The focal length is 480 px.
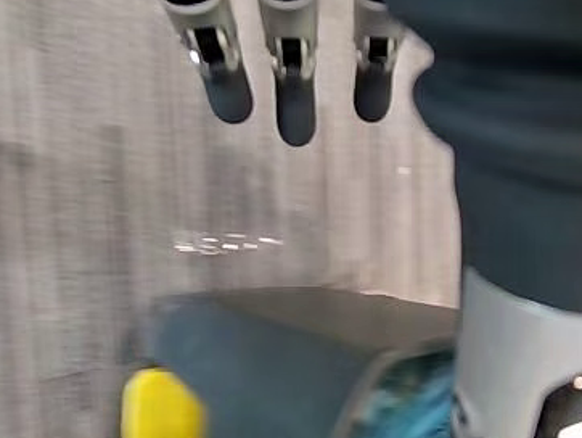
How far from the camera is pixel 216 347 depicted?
1.456 ft

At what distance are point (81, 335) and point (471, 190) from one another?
22.77 inches

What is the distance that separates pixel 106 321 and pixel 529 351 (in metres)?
0.566

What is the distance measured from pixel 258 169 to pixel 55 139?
0.808 feet

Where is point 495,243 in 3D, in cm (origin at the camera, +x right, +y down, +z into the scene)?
(3.3, 0.4, 7.6)

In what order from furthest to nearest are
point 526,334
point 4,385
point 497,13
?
1. point 4,385
2. point 526,334
3. point 497,13

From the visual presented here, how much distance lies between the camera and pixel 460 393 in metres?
0.113

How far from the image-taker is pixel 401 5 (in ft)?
0.221

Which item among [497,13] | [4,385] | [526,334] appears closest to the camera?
[497,13]

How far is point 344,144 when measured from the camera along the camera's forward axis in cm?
78.8

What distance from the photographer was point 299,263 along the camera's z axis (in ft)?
2.429

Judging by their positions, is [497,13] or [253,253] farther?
[253,253]

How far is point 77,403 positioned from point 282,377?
0.338m

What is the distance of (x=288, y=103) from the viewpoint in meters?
0.189

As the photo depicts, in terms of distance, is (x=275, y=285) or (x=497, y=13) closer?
(x=497, y=13)

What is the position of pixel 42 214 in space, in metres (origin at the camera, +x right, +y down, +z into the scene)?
(-0.262, -0.005, 0.556)

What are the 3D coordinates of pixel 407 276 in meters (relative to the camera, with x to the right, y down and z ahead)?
(0.221, 0.107, 0.891)

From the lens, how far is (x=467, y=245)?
0.284 feet

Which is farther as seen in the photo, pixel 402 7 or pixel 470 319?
pixel 470 319

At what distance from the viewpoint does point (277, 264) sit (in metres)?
0.716

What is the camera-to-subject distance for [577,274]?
0.069m

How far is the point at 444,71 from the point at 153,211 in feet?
1.893

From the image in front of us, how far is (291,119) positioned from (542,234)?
14.1 centimetres
